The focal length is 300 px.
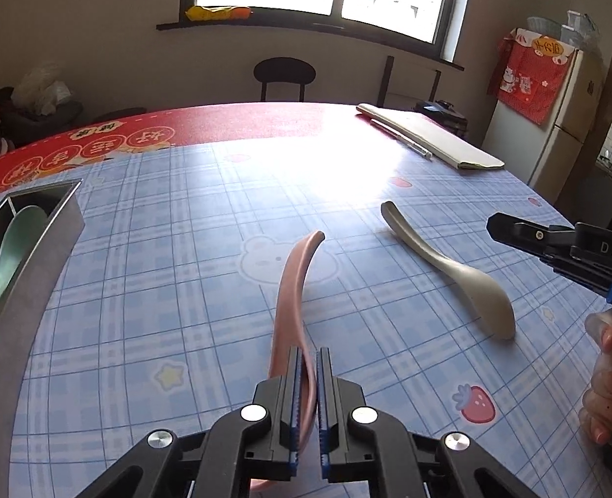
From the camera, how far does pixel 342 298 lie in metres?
0.184

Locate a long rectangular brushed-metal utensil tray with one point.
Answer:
(32, 275)

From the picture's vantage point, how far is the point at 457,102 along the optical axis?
1.517 metres

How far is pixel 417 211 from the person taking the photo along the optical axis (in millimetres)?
281

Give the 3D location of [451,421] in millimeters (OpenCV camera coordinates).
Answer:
(76, 88, 126)

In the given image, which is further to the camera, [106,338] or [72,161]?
[72,161]

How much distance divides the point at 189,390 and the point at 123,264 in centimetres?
10.6

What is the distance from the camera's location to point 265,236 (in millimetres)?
221

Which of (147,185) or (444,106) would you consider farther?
(444,106)

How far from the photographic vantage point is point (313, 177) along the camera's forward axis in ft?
0.988

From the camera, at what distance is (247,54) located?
1.022 meters

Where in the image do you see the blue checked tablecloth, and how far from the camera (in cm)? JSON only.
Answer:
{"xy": [162, 295], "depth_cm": 16.7}

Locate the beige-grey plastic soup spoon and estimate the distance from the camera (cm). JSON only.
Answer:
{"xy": [462, 275], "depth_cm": 19.5}

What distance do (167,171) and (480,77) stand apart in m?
1.941

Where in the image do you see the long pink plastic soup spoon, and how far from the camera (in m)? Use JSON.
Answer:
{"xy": [293, 290], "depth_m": 0.145}

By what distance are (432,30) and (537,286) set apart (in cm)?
179.5

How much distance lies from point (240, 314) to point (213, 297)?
0.020 m

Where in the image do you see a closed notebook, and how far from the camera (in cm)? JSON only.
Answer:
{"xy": [433, 142], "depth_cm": 44.5}

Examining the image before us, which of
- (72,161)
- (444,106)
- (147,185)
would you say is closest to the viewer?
(147,185)

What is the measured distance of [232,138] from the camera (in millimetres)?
370

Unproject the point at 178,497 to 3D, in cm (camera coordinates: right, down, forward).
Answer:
(-3.3, 6.1, 5.2)

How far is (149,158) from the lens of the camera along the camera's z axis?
30.7cm
